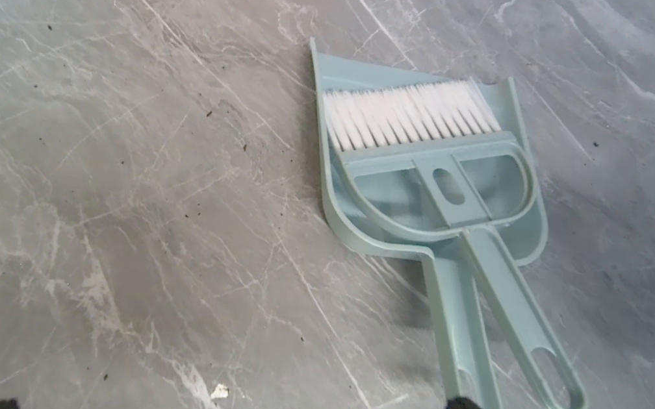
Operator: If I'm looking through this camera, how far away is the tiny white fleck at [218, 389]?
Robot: Depth: 19 centimeters.
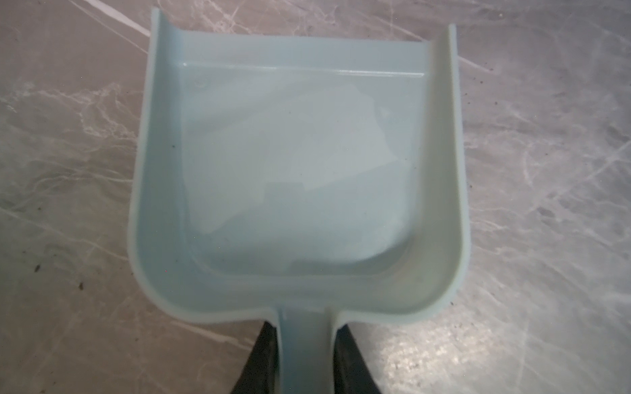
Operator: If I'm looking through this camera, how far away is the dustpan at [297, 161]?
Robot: Depth: 11 centimeters.
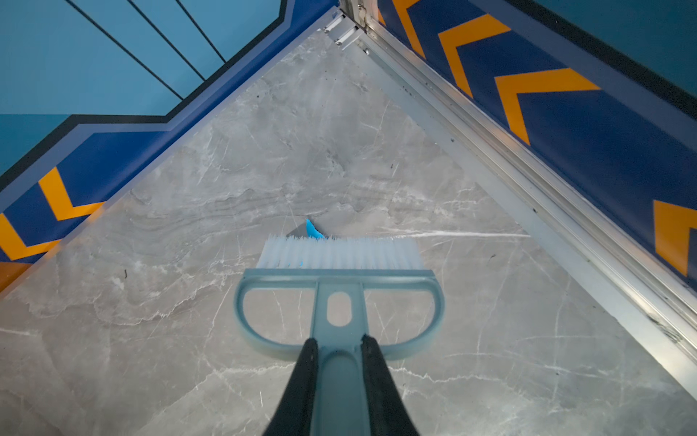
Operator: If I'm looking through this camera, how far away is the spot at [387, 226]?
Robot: Depth: 24 centimeters.
